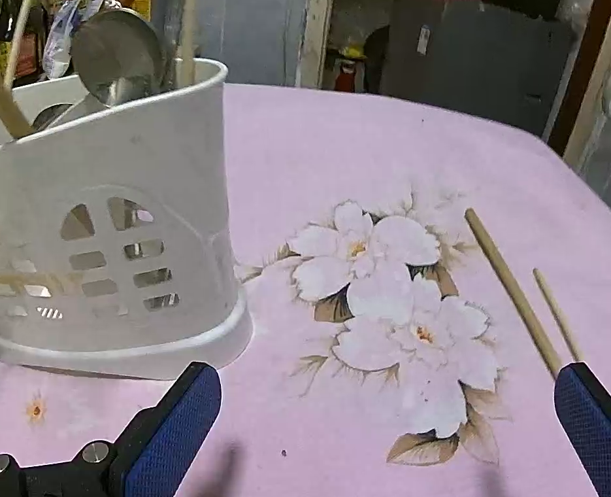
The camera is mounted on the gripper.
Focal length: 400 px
Which lies at the greater depth: point (x=264, y=199) or point (x=327, y=72)? point (x=327, y=72)
distance from point (x=75, y=288) to point (x=402, y=60)? I need it in m. Round it. Digits only. 1.40
What is the distance between point (x=511, y=201) and point (x=301, y=396), measured point to point? I need it in m. Round it. Digits only. 0.26
How far off is point (x=402, y=60) from whoever took this picture? I need it in m. Round it. Digits only. 1.29
